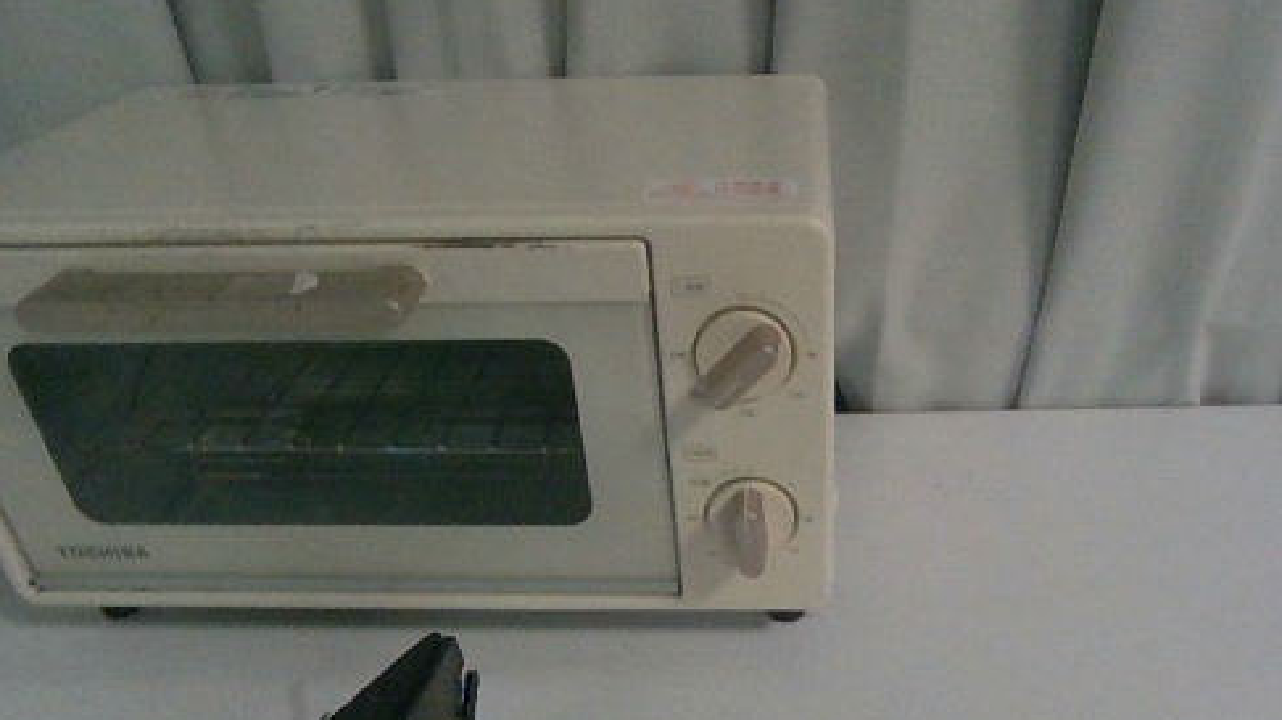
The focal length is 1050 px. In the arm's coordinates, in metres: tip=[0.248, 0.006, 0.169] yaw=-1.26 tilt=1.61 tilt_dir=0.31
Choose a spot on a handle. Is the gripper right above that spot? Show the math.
Handle: pixel (217, 294)
Where the gripper would land: below the picture
Error right in the picture ≈ -0.193 m
Error up in the picture ≈ 0.250 m
Picture right, in the arm's axes = (cos(yaw), sin(yaw)) = (cos(-1.26), sin(-1.26)) = (0.306, -0.952)
Picture up, in the arm's axes = (-sin(yaw), cos(yaw)) = (0.952, 0.306)
Move = error right × picture right + error up × picture up = -0.193 × (0.306, -0.952) + 0.250 × (0.952, 0.306) = (0.179, 0.260) m
Goal = tip + move = (0.248, 0.006) + (0.179, 0.260) = (0.427, 0.266) m
Length of the move = √(0.179² + 0.260²) = 0.316 m
Lined up (within 0.02 m)? 0.316 ≥ 0.02, so no
